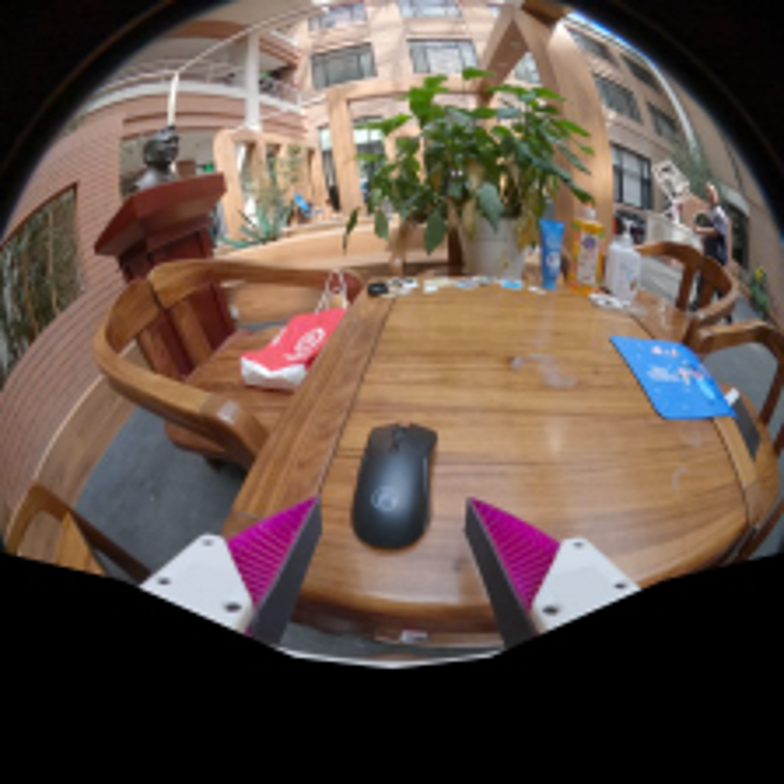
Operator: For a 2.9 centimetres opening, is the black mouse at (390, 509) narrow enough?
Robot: no
